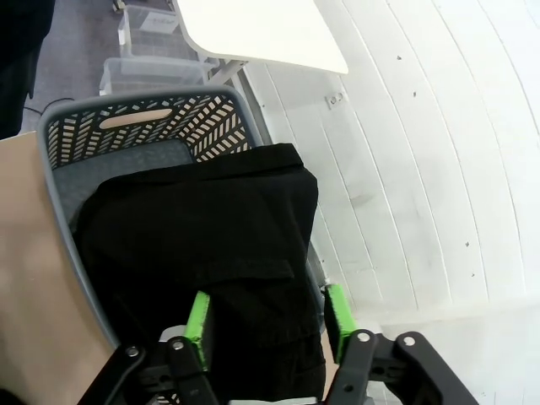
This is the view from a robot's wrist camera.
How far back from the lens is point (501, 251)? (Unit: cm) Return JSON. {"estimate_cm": 109.2}
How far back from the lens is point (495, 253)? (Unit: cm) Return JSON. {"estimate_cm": 111.4}
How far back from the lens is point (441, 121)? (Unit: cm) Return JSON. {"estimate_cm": 114.7}
